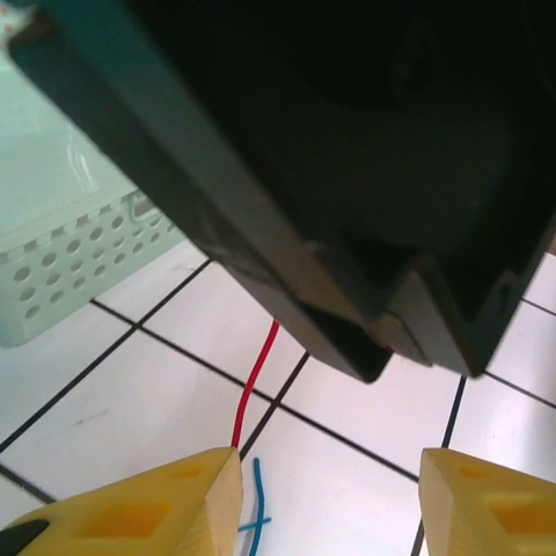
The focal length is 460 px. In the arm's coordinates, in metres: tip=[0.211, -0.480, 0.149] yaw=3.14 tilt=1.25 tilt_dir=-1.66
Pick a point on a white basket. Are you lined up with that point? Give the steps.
White basket: pixel (56, 226)
Where the gripper would land, going straight down: below the picture
Error right in the picture ≈ -0.125 m
Error up in the picture ≈ 0.142 m
Picture right, in the arm's axes = (cos(yaw), sin(yaw)) = (cos(3.14), sin(3.14)) = (-1.000, 0.002)
Picture up, in the arm's axes = (-sin(yaw), cos(yaw)) = (-0.002, -1.000)
Move = error right × picture right + error up × picture up = -0.125 × (-1.000, 0.002) + 0.142 × (-0.002, -1.000) = (0.125, -0.142) m
Goal = tip + move = (0.211, -0.480) + (0.125, -0.142) = (0.336, -0.622) m
Length of the move = √(0.125² + (-0.142)²) = 0.189 m
Lined up (within 0.02 m)? 0.189 ≥ 0.02, so no
